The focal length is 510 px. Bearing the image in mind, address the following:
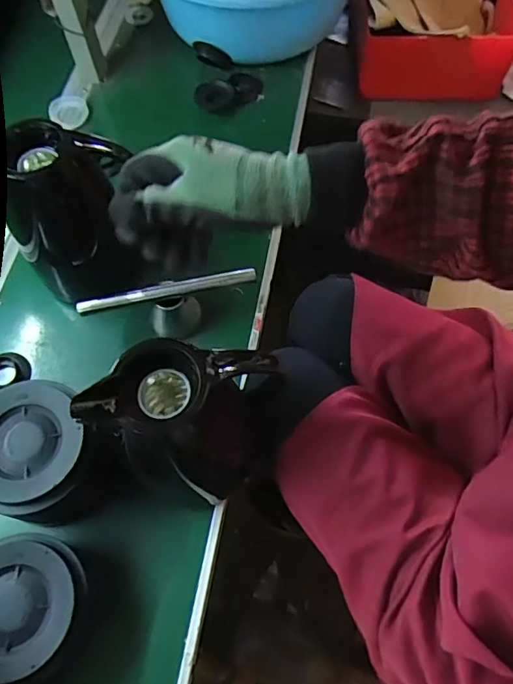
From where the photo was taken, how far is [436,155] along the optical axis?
1.070ft

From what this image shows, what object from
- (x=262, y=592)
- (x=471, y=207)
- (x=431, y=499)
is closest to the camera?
(x=471, y=207)

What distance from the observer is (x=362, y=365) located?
57.2cm

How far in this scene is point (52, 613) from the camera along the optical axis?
0.442 meters

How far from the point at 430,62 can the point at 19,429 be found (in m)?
1.019

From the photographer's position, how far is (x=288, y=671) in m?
1.169

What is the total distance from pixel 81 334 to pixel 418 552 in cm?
43.8

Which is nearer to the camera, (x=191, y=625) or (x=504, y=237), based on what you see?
(x=504, y=237)

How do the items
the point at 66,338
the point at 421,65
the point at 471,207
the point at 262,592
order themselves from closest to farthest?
1. the point at 471,207
2. the point at 66,338
3. the point at 421,65
4. the point at 262,592

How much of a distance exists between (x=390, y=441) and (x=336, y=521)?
0.331 ft

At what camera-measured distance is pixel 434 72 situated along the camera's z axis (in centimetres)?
106.3

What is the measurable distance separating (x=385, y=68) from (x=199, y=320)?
72.5cm

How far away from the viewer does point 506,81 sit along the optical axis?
1.132 meters

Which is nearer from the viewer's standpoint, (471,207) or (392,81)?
(471,207)

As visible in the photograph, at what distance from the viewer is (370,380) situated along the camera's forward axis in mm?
569

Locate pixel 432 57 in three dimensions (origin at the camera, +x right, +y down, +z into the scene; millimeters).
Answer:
(346, -558, 1008)

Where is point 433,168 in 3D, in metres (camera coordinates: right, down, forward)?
(0.114, -0.111, 0.329)

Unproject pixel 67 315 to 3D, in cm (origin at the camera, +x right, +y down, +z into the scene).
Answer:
(-23.0, -3.2, 62.3)

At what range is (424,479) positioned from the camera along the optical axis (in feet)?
1.713

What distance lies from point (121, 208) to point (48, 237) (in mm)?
209

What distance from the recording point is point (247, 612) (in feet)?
3.112

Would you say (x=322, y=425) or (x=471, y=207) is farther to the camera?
(x=322, y=425)

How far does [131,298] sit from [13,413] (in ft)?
0.563
